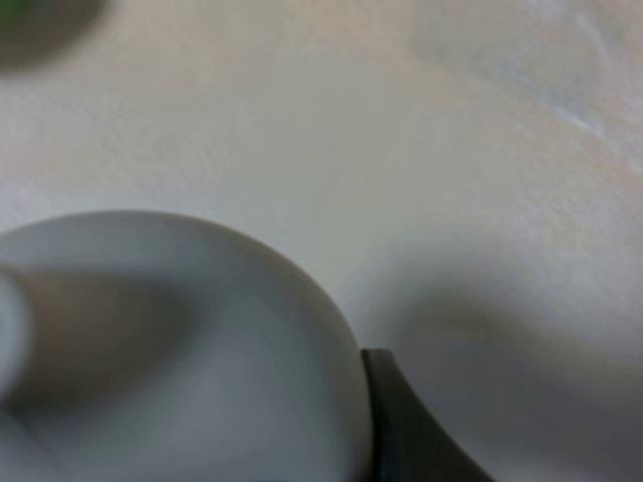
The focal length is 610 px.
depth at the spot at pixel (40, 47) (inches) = 9
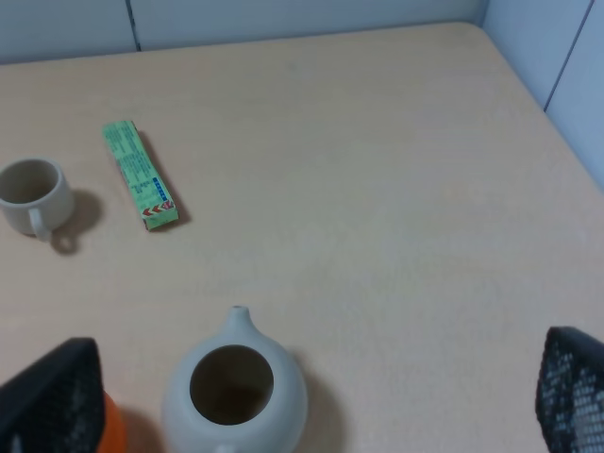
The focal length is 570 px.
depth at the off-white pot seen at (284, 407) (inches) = 13
